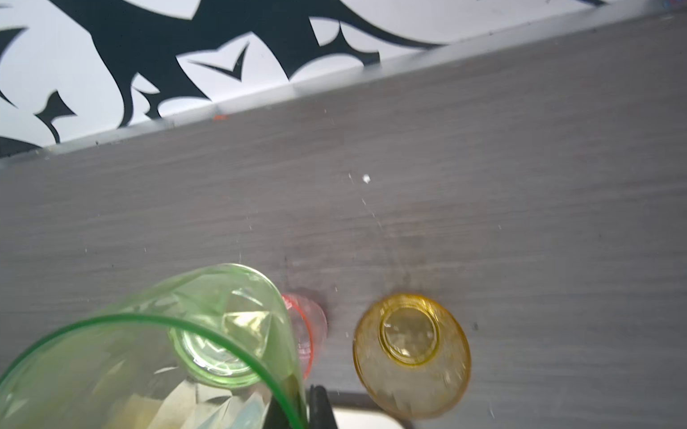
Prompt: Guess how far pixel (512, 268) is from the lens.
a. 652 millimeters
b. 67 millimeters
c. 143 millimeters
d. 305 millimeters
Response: d. 305 millimeters

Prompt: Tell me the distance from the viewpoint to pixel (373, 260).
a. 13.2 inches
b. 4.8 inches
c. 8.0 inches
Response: a. 13.2 inches

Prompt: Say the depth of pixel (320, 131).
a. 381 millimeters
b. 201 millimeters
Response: a. 381 millimeters

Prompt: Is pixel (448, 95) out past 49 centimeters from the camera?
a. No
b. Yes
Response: a. No

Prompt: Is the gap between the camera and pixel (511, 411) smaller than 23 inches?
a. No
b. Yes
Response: b. Yes

